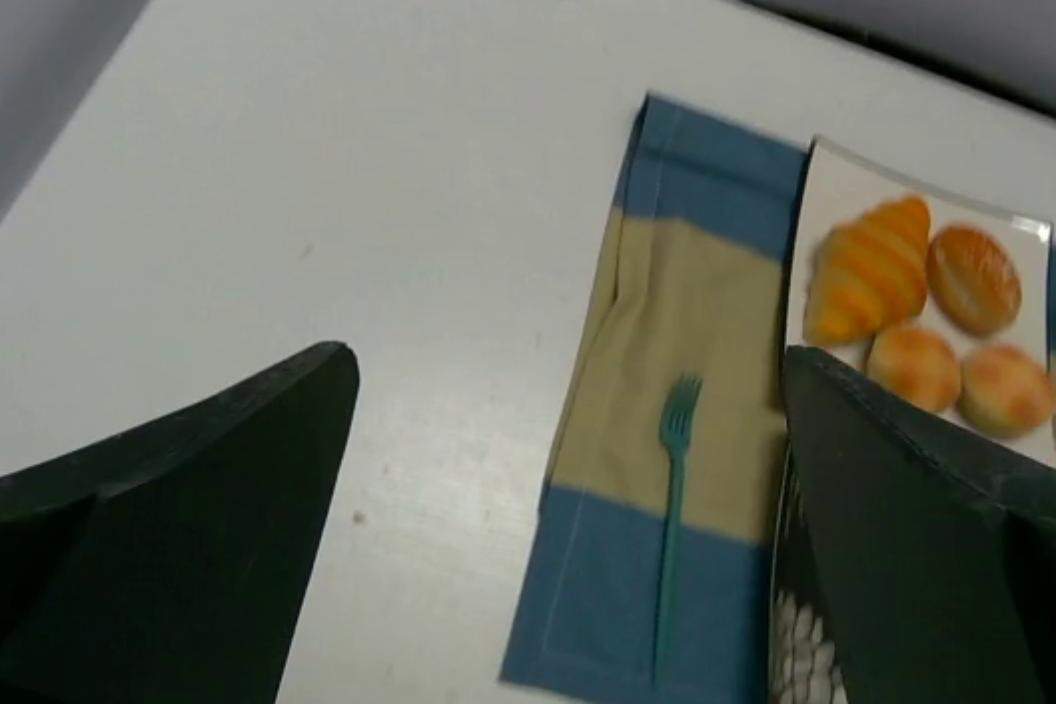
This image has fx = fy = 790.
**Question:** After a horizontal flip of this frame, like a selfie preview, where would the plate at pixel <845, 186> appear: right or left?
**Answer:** left

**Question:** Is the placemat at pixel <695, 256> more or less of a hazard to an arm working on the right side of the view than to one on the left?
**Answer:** more

